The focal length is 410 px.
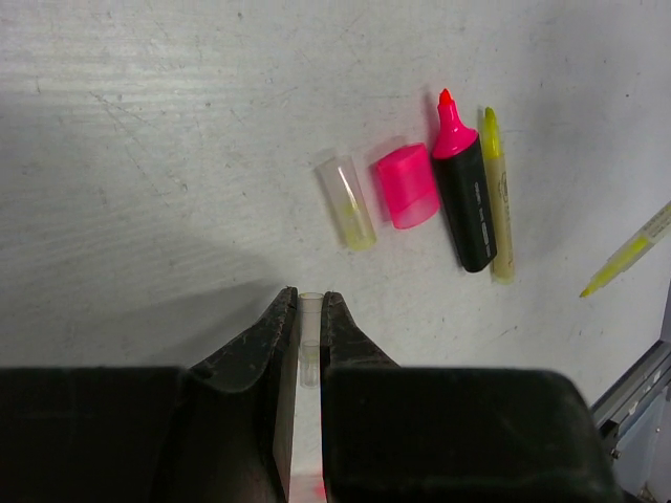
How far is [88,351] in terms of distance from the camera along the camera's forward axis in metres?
0.128

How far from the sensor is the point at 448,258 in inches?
8.87

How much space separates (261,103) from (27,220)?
3.17 inches

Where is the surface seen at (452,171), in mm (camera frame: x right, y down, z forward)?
(58, -39, 193)

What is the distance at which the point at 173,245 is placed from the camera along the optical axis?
13.7 centimetres

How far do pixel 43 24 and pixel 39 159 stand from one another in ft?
0.113

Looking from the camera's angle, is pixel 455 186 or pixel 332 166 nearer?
pixel 332 166

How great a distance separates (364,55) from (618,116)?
25.7cm

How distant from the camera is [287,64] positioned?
147 millimetres

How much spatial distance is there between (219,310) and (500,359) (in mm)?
215

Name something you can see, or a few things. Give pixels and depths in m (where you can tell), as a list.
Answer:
- thin yellow pen (496, 198): 0.224 m
- clear yellowish cap (347, 203)
- loose translucent pink cap (407, 186): 0.176 m

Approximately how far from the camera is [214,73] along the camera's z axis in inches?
5.21

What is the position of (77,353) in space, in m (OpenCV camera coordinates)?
(-0.078, 0.030, 0.126)

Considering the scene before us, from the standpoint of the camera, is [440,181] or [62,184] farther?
[440,181]

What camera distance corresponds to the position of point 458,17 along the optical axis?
7.52 inches

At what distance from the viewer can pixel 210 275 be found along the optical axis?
0.147 m

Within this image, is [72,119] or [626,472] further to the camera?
[626,472]

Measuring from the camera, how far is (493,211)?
8.90 inches
